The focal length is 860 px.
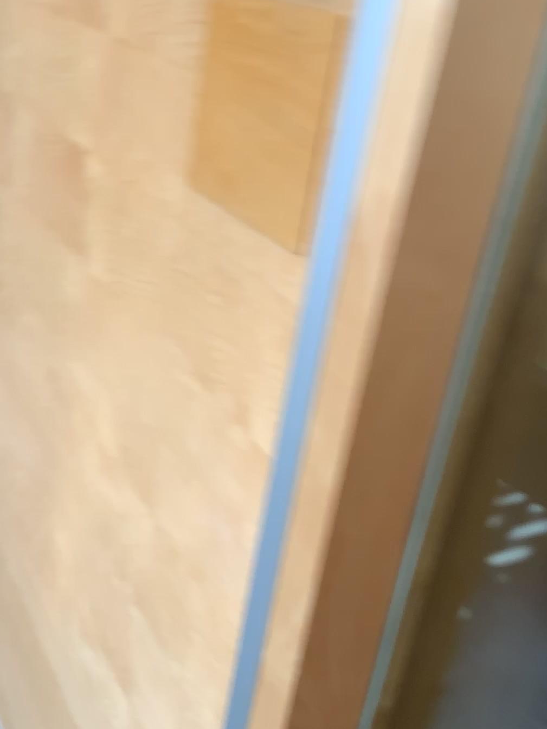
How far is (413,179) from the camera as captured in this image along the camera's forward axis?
0.59m

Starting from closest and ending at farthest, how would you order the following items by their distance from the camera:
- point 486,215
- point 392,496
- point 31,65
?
point 486,215 < point 392,496 < point 31,65

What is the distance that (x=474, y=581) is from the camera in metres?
0.93

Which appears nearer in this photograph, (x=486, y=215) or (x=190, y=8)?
(x=486, y=215)

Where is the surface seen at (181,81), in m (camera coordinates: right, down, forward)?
(-0.10, -0.30, 0.89)

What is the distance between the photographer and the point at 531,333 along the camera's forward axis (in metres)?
0.79

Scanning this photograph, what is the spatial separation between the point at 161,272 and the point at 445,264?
404mm

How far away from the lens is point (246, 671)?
84 cm

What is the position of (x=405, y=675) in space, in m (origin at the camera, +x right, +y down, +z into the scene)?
(0.14, 0.33, 0.93)

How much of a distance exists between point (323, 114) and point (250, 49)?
12 centimetres

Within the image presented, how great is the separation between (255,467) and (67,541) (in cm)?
58

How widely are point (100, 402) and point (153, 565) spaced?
0.74 feet

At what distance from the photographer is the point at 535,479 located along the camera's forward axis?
92 centimetres

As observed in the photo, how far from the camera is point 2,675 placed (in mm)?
1621

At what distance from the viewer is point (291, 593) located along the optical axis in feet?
2.49

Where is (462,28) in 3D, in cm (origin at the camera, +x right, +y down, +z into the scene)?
(13, -22, 57)

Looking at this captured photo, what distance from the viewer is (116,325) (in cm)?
105

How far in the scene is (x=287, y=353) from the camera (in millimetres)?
710

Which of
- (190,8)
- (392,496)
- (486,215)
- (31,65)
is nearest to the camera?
(486,215)

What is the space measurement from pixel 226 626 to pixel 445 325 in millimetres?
402

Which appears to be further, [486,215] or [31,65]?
[31,65]

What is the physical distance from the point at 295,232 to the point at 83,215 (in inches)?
19.9
